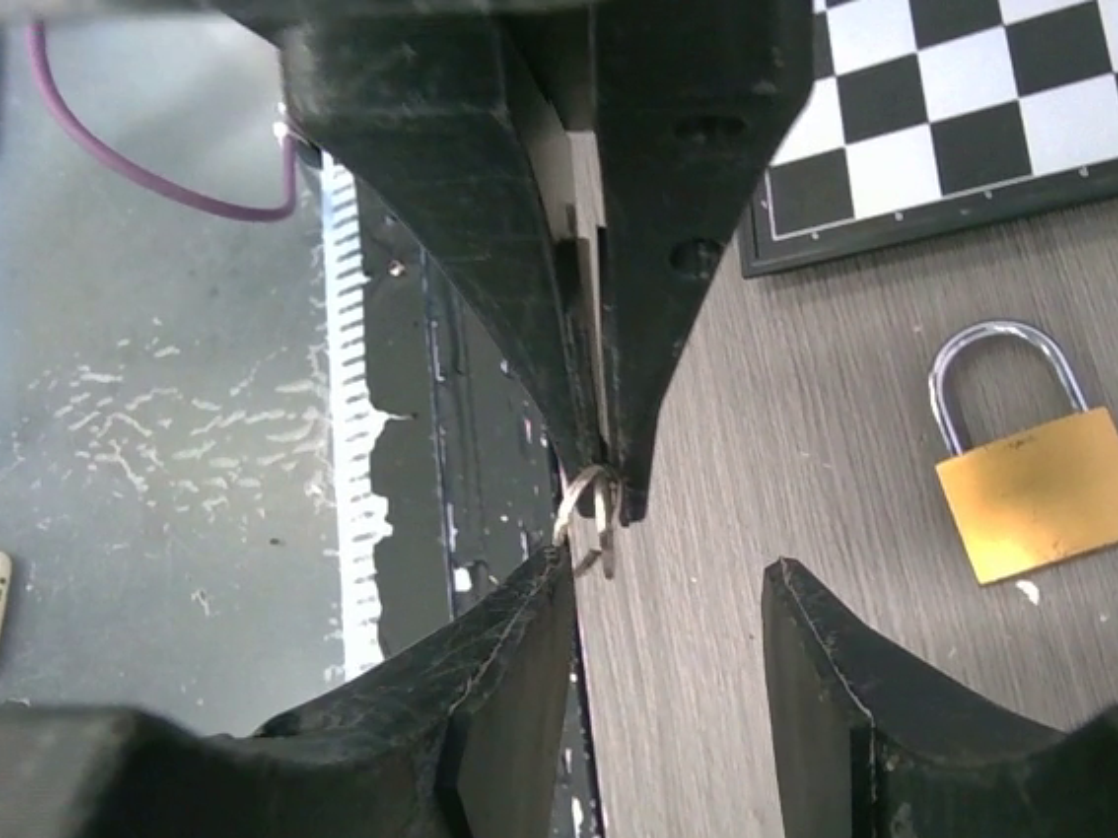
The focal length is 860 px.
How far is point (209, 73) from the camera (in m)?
0.563
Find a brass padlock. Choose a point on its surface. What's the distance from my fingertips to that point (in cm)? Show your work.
Where the fingertips would meet: at (665, 572), depth ≈ 14.9 cm
Brass padlock: at (1046, 493), depth ≈ 31.5 cm
Forward = object depth − fingertip depth = 31.5 − 14.9 = 16.6 cm
Right of the fingertips ≈ 13.8 cm
Down from the fingertips ≈ -1.0 cm
Distance = √(forward² + right² + down²) = √(16.6² + 13.8² + (-1.0)²) = 21.6 cm
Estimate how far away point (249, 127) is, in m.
0.538
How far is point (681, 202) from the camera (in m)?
0.109
